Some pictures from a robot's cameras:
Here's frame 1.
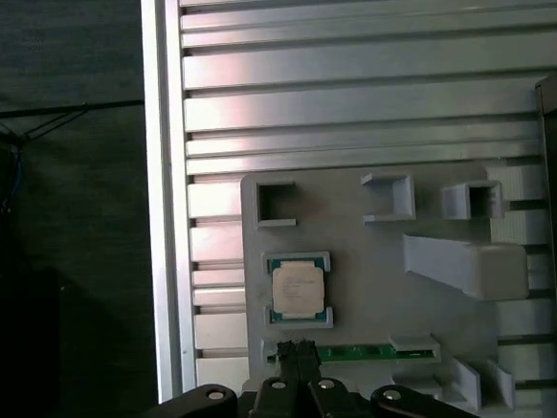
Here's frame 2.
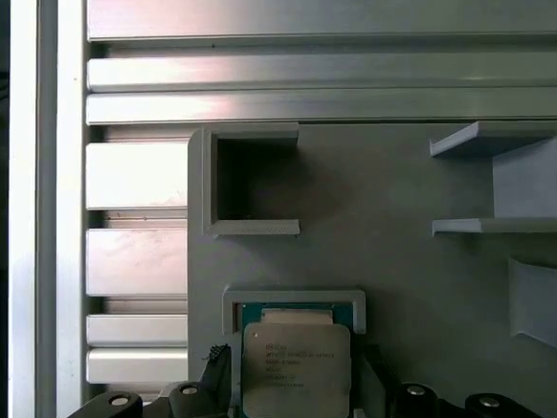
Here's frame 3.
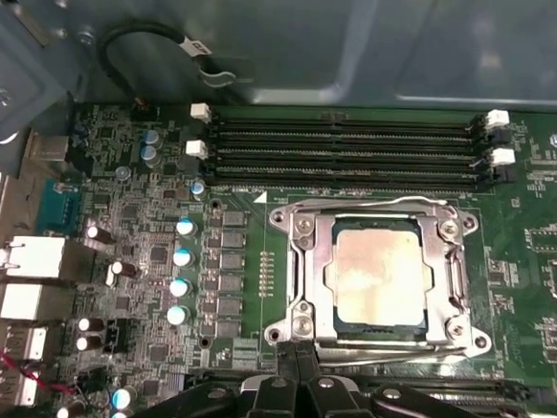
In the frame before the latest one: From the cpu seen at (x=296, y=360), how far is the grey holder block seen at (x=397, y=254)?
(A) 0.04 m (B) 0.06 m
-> B
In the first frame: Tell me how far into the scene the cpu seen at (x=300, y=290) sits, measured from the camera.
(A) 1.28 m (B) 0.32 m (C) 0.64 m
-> B
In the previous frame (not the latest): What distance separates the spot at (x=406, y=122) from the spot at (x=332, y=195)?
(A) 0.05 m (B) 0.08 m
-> A
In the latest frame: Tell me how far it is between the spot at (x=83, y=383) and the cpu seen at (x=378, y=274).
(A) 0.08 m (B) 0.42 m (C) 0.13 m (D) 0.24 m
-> C
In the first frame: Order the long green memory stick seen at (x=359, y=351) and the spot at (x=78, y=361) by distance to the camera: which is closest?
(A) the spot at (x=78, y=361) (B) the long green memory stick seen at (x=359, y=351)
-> B
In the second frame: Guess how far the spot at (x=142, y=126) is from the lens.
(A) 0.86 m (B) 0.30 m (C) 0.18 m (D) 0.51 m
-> C
